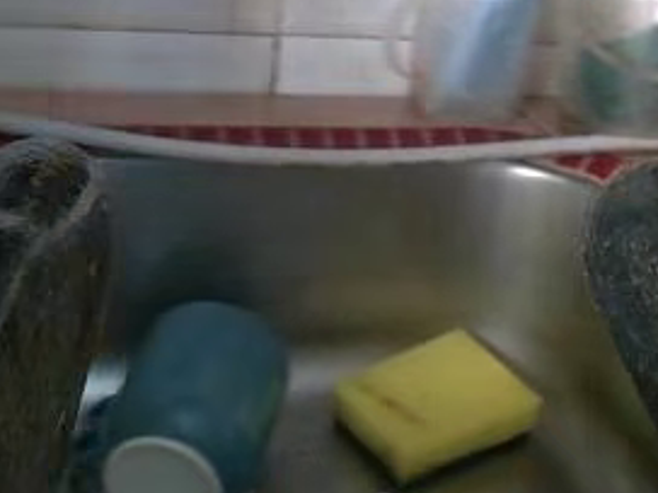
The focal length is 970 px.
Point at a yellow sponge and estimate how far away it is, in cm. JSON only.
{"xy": [436, 399], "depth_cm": 51.4}
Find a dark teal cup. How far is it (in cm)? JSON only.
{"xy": [185, 412], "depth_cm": 42.8}
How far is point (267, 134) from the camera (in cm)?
52.2
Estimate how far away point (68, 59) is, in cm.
55.8
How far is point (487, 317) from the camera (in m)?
0.553
